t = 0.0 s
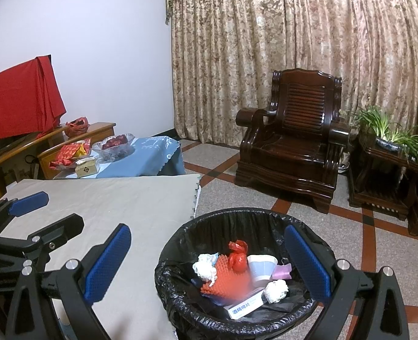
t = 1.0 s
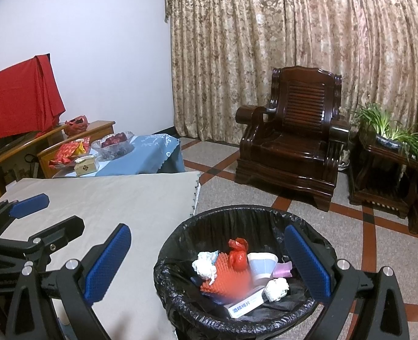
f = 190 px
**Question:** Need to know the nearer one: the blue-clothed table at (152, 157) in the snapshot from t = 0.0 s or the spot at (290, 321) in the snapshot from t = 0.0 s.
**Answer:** the spot at (290, 321) in the snapshot from t = 0.0 s

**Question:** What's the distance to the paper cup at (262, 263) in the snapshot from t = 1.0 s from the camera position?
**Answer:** 0.389 meters

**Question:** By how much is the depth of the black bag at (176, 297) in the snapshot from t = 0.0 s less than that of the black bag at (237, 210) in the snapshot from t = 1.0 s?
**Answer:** 0.223 meters

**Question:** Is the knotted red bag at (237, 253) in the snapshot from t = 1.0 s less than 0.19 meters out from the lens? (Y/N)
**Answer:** N

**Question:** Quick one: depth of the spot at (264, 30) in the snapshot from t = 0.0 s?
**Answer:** 1.542 meters

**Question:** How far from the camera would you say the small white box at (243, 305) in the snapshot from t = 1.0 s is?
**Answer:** 0.314 meters

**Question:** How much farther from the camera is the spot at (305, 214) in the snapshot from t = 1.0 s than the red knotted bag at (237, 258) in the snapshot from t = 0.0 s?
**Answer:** 0.727 meters

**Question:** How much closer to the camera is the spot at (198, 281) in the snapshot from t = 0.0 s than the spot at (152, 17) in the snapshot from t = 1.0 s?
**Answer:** 1.531 meters

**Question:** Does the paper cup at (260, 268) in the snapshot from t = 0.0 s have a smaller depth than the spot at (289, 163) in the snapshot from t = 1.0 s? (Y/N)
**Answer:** Y

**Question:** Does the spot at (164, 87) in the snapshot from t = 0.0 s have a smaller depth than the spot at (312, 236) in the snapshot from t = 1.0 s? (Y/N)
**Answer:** N

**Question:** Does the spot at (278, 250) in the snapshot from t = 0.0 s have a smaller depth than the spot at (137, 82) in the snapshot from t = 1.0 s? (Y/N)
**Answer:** Y

